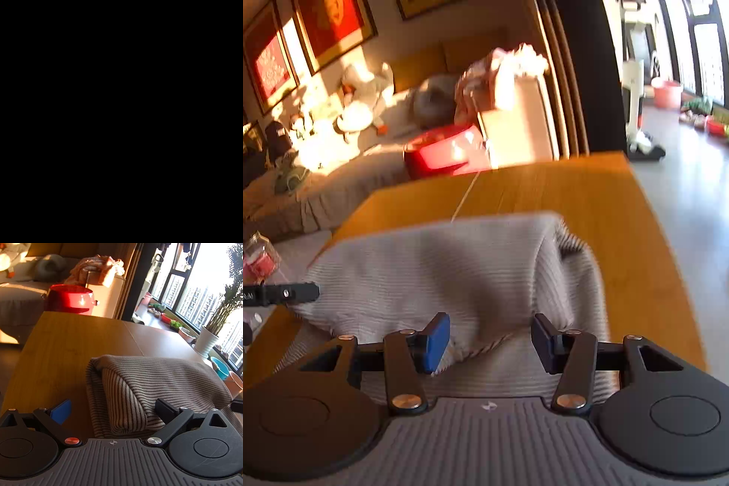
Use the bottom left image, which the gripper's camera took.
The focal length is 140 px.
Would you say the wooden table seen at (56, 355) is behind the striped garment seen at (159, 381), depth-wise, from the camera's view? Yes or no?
Yes

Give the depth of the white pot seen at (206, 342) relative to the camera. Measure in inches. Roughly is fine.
Roughly 65 inches

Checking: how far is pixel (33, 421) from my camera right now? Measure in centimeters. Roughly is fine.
Roughly 8 centimeters

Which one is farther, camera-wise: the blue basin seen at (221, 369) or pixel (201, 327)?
Pixel (201, 327)

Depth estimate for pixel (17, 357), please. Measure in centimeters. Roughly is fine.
Roughly 79 centimeters

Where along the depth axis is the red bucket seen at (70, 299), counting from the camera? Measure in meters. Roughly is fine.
Roughly 0.52 meters

